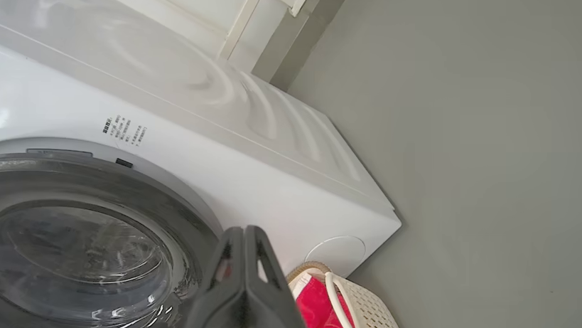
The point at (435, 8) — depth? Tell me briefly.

79.5 centimetres or so.

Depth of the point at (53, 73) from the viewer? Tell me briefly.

Close to 35.6 centimetres.

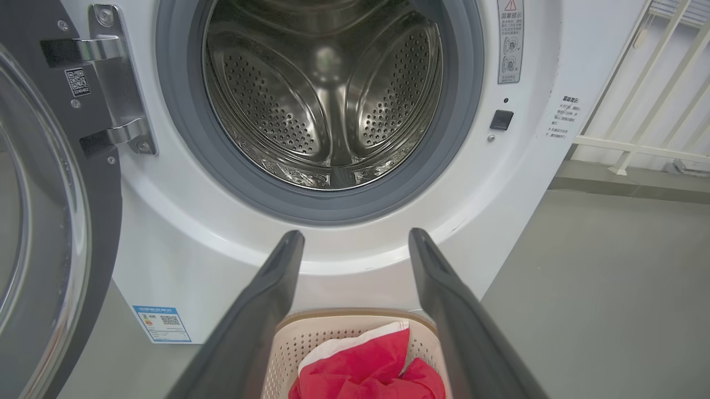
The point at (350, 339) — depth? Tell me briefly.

44.5 centimetres or so.

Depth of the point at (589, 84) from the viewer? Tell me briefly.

Close to 26.8 centimetres.

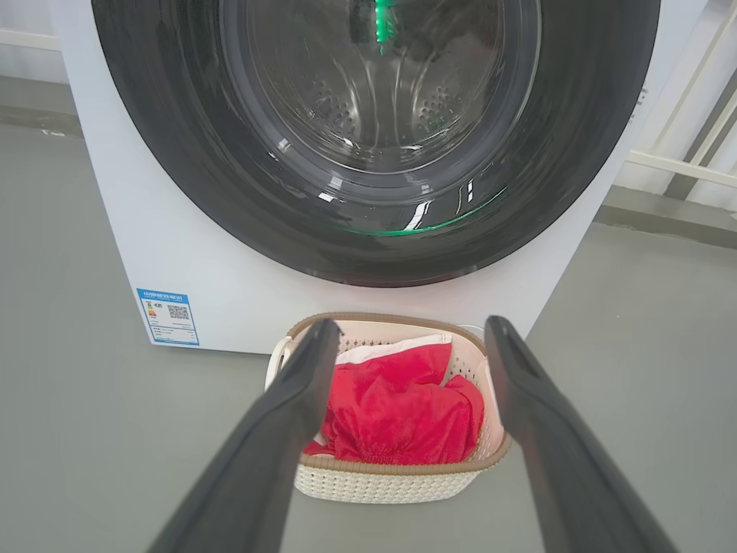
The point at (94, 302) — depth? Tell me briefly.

65.5 centimetres or so.

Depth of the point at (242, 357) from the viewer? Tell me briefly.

Close to 62.6 centimetres.

